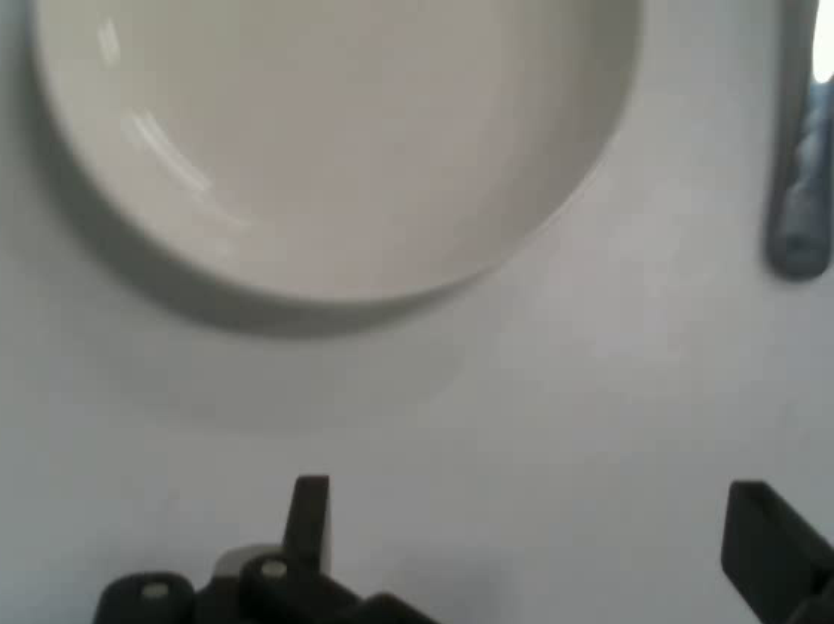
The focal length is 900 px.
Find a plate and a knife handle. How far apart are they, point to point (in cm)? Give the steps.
Plate: pixel (329, 134), depth: about 28.4 cm
Knife handle: pixel (803, 164), depth: about 29.8 cm
Offset across the image: about 15.5 cm
Depth offset = 29.8 - 28.4 = 1.4 cm
Straight-line distance = sqrt(offset across the image^2 + depth offset^2) = sqrt(15.5^2 + 1.4^2) = 15.6 cm
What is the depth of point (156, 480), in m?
0.28
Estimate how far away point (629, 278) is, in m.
0.30
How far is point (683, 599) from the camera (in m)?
0.29
